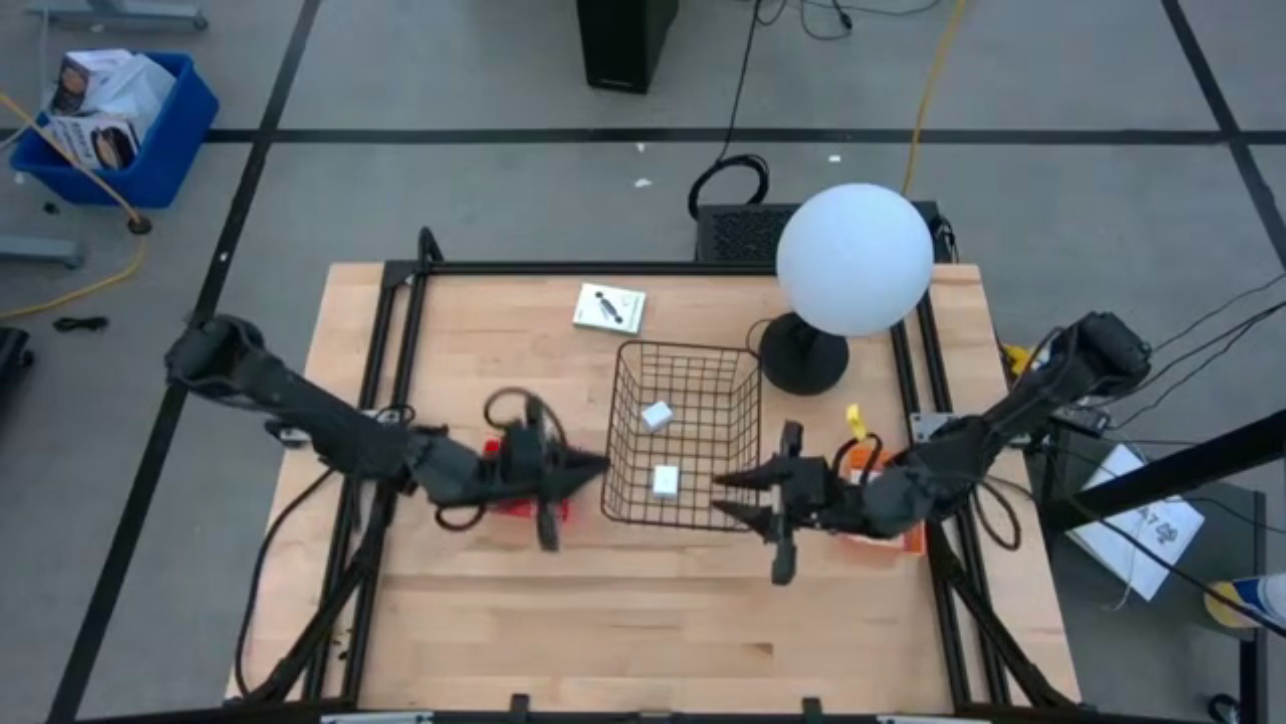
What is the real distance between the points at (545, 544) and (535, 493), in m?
0.07
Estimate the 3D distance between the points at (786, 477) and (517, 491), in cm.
30.5
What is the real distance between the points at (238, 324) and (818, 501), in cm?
65.0
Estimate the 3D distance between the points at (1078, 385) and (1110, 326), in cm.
9.5
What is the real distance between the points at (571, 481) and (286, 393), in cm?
32.2
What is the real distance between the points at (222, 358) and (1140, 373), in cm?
99.2
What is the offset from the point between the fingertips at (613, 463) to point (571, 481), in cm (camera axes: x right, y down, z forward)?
-4.7, 1.6, -3.2
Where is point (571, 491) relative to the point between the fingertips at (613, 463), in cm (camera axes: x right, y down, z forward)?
-5.0, 3.2, -0.8
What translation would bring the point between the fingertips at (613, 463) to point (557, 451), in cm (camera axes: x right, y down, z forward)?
-6.4, -1.8, -2.5
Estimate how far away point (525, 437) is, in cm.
69.8
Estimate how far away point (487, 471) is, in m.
0.73
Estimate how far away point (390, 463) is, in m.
0.72
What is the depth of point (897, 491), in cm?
61.4
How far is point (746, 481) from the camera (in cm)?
72.8
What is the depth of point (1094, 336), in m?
0.70
